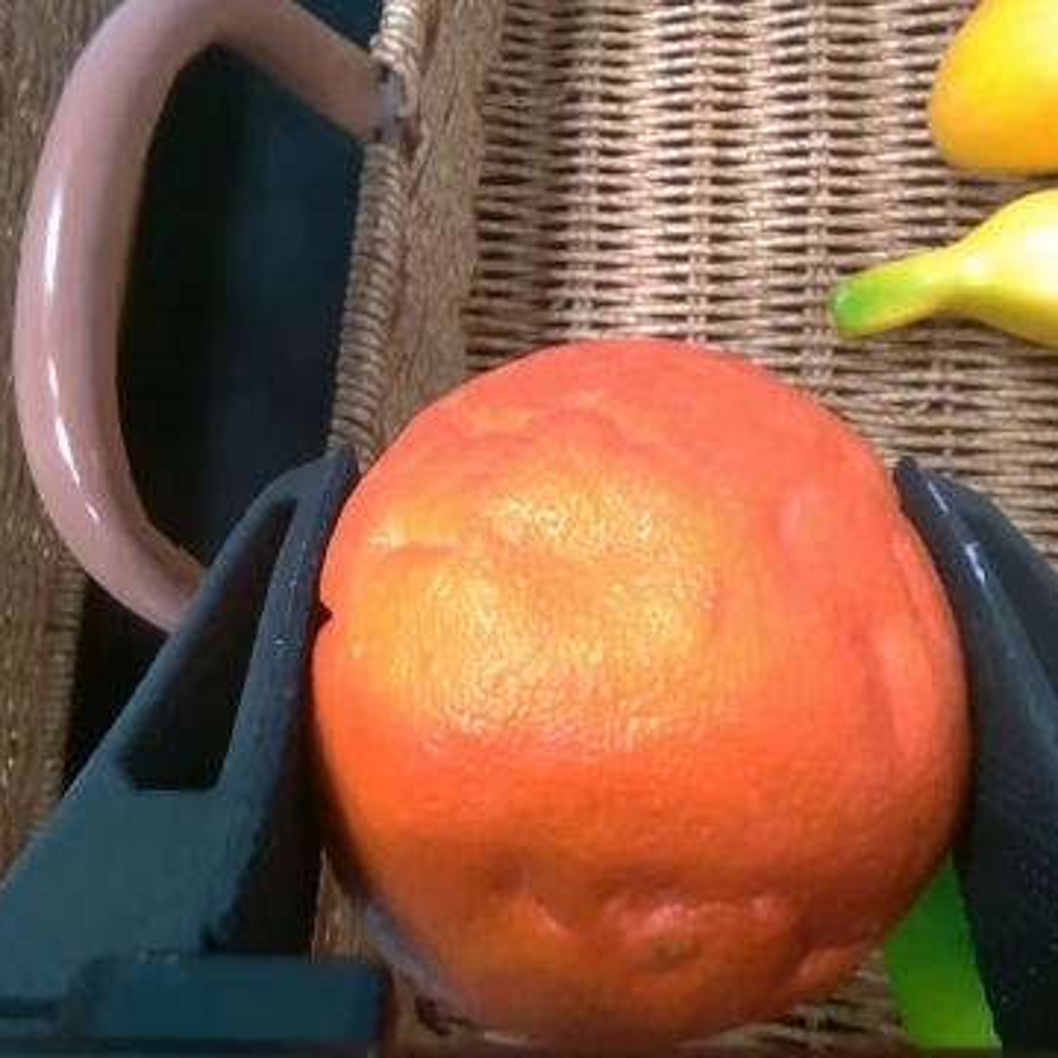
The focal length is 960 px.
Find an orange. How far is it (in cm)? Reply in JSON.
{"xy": [645, 695], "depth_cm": 7.5}
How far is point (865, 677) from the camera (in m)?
0.082
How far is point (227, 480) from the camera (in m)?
0.248
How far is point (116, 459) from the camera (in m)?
0.128
